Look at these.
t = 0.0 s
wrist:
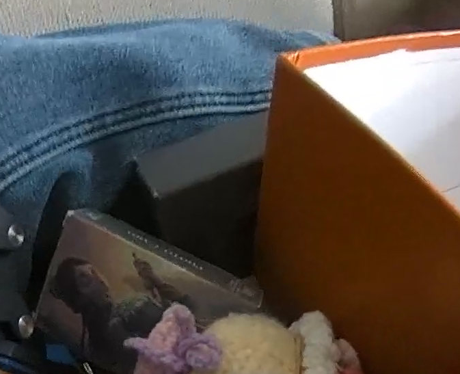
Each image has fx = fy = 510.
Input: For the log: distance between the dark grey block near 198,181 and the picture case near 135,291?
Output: The distance is about 5.0 centimeters.
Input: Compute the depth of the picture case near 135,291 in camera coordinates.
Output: That's 18.8 centimeters.
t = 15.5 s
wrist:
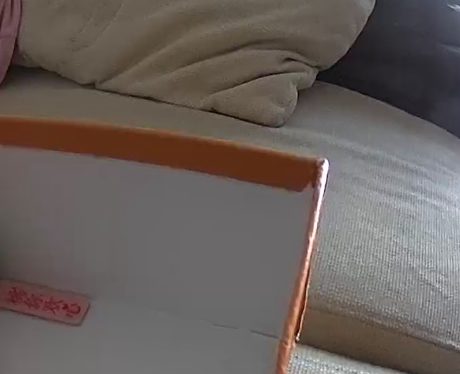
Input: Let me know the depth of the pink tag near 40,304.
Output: It's about 25.5 centimeters away.
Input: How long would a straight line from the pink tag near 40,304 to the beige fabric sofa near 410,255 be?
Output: approx 26.3 centimeters
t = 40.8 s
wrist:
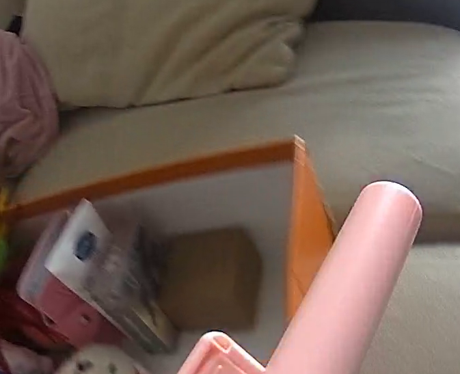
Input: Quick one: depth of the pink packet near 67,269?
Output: Maybe 32.0 centimeters.
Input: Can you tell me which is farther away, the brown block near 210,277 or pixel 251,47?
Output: It's pixel 251,47.
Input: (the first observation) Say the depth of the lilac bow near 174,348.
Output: The depth is 15.3 centimeters.
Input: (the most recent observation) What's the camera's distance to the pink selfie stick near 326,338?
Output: Estimated at 13.2 centimeters.
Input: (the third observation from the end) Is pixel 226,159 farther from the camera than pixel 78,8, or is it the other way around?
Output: Pixel 78,8.
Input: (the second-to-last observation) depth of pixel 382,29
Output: Maybe 57.4 centimeters.
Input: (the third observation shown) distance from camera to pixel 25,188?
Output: Close to 61.9 centimeters.
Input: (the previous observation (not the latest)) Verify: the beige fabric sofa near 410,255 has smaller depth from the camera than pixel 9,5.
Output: yes
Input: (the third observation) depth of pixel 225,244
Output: I'd say 35.2 centimeters.
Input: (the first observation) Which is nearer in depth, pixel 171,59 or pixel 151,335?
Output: It looks like pixel 151,335 is nearer.
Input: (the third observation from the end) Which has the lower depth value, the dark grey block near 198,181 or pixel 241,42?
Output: The closer one is the dark grey block near 198,181.
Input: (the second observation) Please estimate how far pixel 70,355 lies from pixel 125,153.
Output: Looks like 10.1 centimeters.
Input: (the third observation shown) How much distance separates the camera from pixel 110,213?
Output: Around 35.7 centimeters.
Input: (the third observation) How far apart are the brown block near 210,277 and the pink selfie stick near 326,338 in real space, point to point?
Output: Approximately 21.1 centimeters.
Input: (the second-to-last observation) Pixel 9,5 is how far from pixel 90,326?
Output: Somewhere around 44.2 centimeters.
